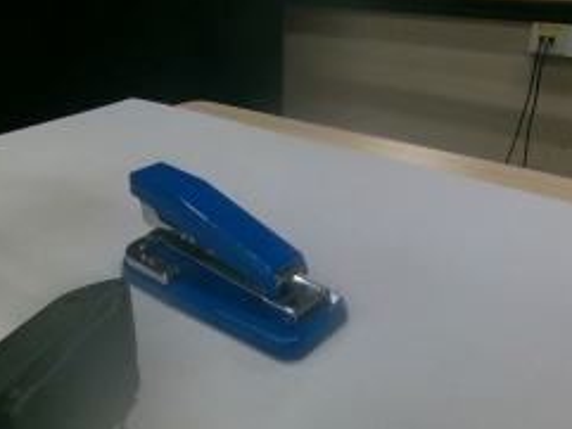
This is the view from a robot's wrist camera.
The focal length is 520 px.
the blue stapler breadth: 5.7 centimeters
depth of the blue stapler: 26.6 centimeters
